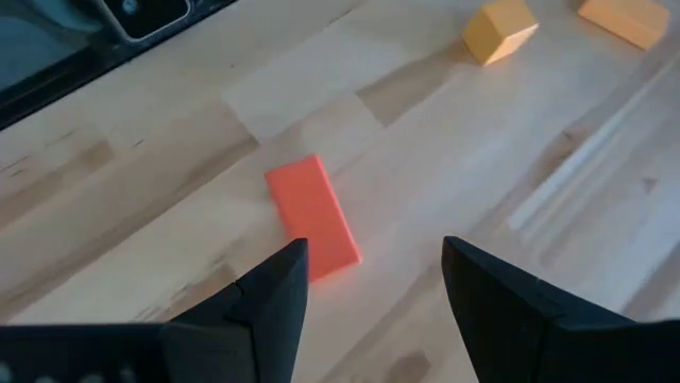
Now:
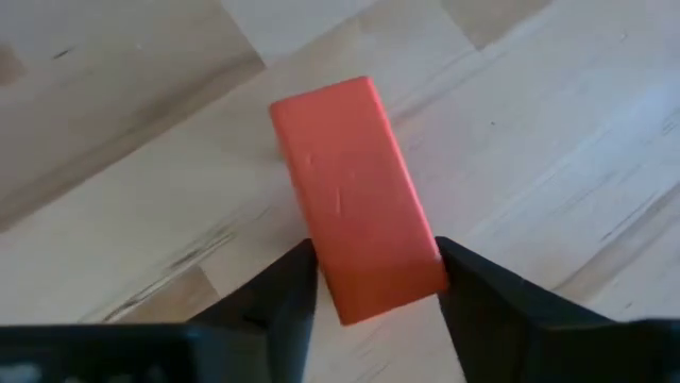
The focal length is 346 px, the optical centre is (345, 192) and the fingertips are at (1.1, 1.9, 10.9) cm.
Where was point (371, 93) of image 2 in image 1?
[318, 165]
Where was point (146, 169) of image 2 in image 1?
[191, 209]
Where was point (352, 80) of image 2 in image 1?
[307, 157]
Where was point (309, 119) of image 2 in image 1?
[287, 179]
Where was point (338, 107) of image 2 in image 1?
[301, 172]
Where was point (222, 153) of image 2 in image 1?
[236, 197]
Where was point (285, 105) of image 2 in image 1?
[272, 174]
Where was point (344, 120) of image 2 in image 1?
[305, 179]
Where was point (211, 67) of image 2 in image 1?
[227, 146]
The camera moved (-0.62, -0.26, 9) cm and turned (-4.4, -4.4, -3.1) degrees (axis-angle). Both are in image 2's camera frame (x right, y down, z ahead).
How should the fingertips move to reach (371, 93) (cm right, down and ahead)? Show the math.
Match in image 1: (318, 165)
Lens distortion: small
With the camera's turn undone = (318, 165) rotated by (4.4, 4.4, 3.1) degrees = (347, 137)
Parallax in y = 137 - 93 = 44 px
Pixels from centre = 137 - 192 = -55 px
Depth = (focal length × move down - pixels from centre × move ahead) / parallax = (346 × (-0.26) - (-55) × 9) / 44 = (-89.96 - (-495)) / 44 = 405.04 / 44 = 9.2 cm
Right of the camera = (x - centre x) × depth / focal length = (371 - 345) × 9.2 / 346 = 0.7 cm
Down from the camera = (y - centre y) × depth / focal length = (93 - 192) × 9.2 / 346 = -2.6 cm
From the fingertips = (right, down, depth) - fingertips = (0.7, -2.6, 9.2) - (1.1, 1.9, 10.9) = (-0.4, -4.5, -1.7) cm
Would the fingertips close on that exact spot? no
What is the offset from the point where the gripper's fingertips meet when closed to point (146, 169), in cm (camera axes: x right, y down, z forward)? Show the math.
Match in image 1: (191, 209)
Lens distortion: small
With the camera's turn undone = (191, 209) rotated by (4.4, 4.4, 3.1) degrees = (222, 175)
Parallax in x = 222 - 146 = 76 px
Pixels from centre = 222 - 345 = -123 px
Depth = (focal length × move right - pixels from centre × move ahead) / parallax = (346 × (-0.62) - (-123) × 9) / 76 = (-214.52 - (-1107)) / 76 = 892.48 / 76 = 11.7 cm
Right of the camera = (x - centre x) × depth / focal length = (146 - 345) × 11.7 / 346 = -6.7 cm
Down from the camera = (y - centre y) × depth / focal length = (169 - 192) × 11.7 / 346 = -0.8 cm
From the fingertips = (right, down, depth) - fingertips = (-6.7, -0.8, 11.7) - (1.1, 1.9, 10.9) = (-7.8, -2.7, 0.8) cm
Would the fingertips close on that exact spot? no
